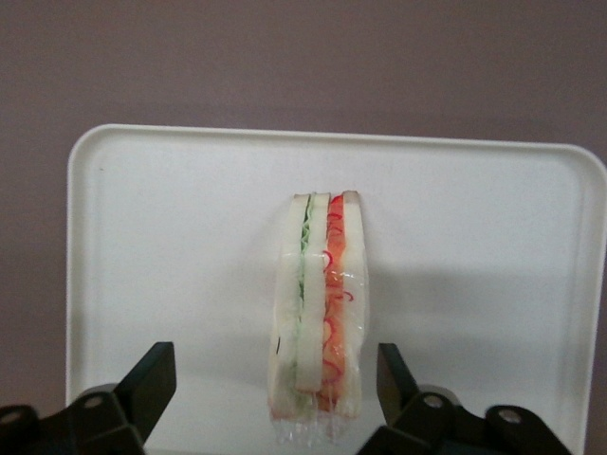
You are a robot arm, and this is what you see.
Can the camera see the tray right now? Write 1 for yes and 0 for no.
1
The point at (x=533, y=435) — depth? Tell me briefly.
0.093 m from the camera.
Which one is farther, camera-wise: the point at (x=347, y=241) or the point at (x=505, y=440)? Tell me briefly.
The point at (x=347, y=241) is the more distant one.
